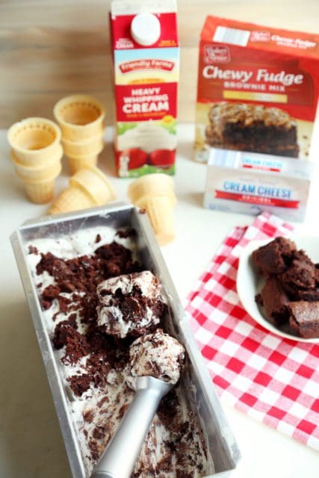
What would the empty waffle cone @ <156, 203> measure tip to tip in mm? Use a full sentence.
Answer:
At full length, the empty waffle cone @ <156, 203> measures close to 70 mm.
Measure the width of the white plastic cap on carton @ <146, 29> from the image. (Unit: mm) Use a full sentence.
Answer:
The white plastic cap on carton @ <146, 29> has a width of 32 mm.
If you measured straight from the empty waffle cone @ <156, 203> to the scoop of ice cream @ <130, 304> with a ruler, what would you get in mm? Use a full sentence.
Answer:
The distance of the empty waffle cone @ <156, 203> from the scoop of ice cream @ <130, 304> is about 167 mm.
What's the minimum gripper opening that fits around the scoop of ice cream @ <130, 304> in mm? Use a full sentence.
Answer:
The scoop of ice cream @ <130, 304> measures 60 mm across.
